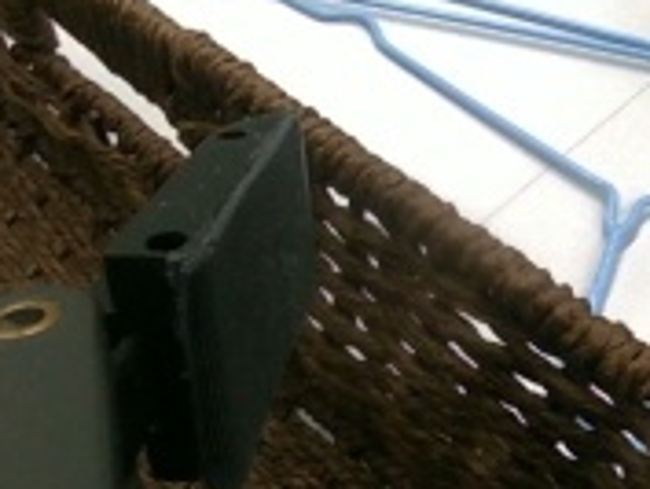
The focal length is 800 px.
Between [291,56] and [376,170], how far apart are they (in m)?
0.212

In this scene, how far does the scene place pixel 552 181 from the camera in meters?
0.300

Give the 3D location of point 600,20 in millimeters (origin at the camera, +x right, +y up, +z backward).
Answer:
(131, 107, -362)

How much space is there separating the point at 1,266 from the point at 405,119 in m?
0.155

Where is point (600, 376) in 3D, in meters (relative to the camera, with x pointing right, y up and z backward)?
(0.045, -0.022, -0.126)

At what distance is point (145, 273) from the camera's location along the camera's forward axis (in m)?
0.081

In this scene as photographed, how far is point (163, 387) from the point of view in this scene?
8.5cm

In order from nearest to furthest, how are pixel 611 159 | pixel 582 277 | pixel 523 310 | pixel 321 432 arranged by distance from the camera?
pixel 523 310
pixel 321 432
pixel 582 277
pixel 611 159

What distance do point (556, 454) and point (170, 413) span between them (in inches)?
3.57

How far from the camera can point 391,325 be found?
0.572 feet

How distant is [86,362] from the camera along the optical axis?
75 millimetres

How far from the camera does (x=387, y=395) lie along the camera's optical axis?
0.191 metres

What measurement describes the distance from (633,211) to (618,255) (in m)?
0.023

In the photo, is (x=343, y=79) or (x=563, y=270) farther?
(x=343, y=79)

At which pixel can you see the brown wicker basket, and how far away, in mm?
(64, 5), 222 mm

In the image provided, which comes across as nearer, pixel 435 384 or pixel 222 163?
pixel 222 163

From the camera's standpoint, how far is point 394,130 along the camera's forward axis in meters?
0.323

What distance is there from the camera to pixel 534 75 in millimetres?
340
